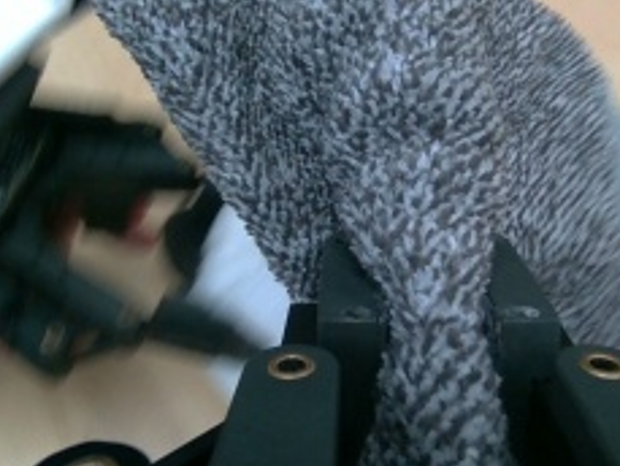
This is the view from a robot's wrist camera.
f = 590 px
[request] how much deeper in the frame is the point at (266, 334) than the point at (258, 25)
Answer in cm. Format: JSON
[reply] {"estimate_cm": 8.6}
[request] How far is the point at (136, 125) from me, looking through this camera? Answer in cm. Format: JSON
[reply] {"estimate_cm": 22.7}
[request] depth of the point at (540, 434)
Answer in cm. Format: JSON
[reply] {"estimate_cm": 7.2}
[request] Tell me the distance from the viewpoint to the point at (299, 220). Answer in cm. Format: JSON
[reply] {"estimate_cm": 9.9}
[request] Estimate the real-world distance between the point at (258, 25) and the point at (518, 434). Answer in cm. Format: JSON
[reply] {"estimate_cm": 7.5}
